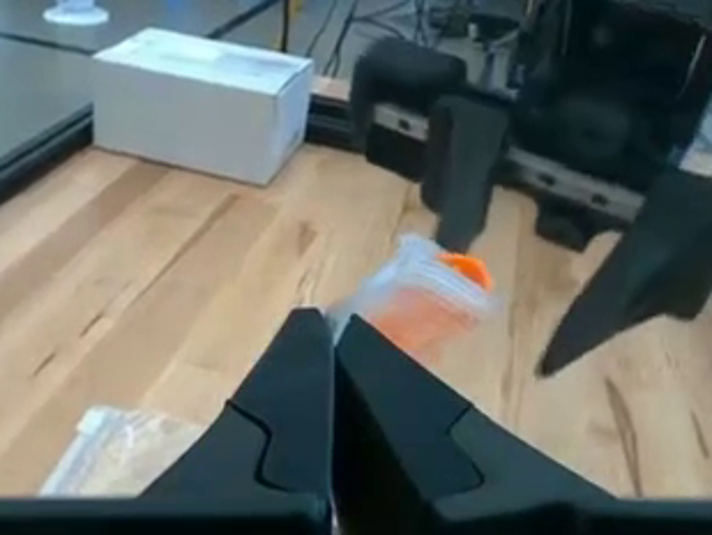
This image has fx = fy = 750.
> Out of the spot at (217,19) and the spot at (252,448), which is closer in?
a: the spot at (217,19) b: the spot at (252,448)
b
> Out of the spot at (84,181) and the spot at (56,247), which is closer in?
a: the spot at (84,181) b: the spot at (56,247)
b
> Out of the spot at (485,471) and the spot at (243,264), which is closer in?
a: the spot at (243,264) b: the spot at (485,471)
b
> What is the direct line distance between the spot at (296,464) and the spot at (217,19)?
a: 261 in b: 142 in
b
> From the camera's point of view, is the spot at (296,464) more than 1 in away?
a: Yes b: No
a
